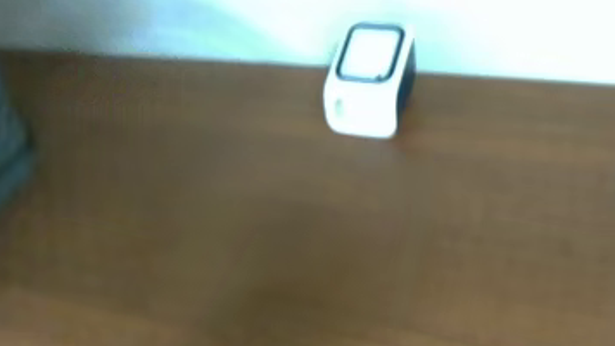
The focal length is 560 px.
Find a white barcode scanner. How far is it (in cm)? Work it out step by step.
Position in the image: (368, 83)
Edge pixels: (358, 135), (380, 24)
Span in pixels = √((380 - 358)² + (135 - 24)²) = 113 px
Real span ≈ 13.6 cm
Distance from the camera = focal length × real span / span in pixels = 560 × 13.6 / 113 = 67.4 cm
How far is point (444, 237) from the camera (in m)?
0.559
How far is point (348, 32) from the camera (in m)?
0.691
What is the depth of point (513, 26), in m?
0.680
